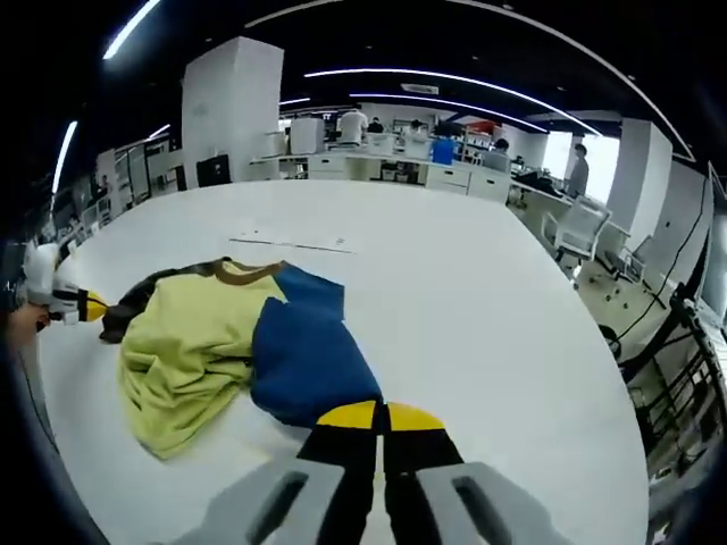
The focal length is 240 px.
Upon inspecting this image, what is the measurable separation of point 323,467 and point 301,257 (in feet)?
1.21

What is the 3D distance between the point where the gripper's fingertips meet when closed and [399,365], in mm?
105

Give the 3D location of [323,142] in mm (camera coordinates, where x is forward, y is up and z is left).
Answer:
(2208, 1627, 580)

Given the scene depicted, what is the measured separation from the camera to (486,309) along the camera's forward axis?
307 mm

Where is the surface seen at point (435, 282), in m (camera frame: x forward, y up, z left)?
(0.352, 0.013, -0.089)

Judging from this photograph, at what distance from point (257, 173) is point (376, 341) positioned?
307.5cm

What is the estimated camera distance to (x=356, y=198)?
0.70 metres

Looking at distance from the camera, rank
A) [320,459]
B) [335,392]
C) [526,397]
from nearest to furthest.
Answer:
[320,459], [335,392], [526,397]

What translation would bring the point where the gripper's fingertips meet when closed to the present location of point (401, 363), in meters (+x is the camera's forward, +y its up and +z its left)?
(0.104, -0.018, -0.014)

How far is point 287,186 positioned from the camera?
834 millimetres

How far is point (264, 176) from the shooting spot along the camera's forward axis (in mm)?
2554

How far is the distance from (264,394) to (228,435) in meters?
0.08

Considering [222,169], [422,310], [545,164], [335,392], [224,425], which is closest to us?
[335,392]

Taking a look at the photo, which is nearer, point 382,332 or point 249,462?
point 249,462

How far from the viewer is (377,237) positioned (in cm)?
46.8

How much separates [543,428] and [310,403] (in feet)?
0.71

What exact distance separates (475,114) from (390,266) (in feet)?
22.16

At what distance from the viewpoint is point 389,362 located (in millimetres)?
233

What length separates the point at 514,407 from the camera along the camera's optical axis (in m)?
0.19

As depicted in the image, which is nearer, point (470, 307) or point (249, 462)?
point (249, 462)

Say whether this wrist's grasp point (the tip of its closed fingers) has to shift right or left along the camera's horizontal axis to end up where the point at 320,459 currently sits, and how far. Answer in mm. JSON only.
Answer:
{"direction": "left", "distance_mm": 29}

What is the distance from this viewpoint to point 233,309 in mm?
259

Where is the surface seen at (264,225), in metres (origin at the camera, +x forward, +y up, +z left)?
(0.508, 0.156, 0.266)

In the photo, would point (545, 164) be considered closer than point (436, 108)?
Yes

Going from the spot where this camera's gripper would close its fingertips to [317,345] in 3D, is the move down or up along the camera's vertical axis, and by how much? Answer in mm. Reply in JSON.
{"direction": "up", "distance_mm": 21}

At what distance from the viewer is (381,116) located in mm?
5144

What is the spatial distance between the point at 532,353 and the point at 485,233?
0.38 m
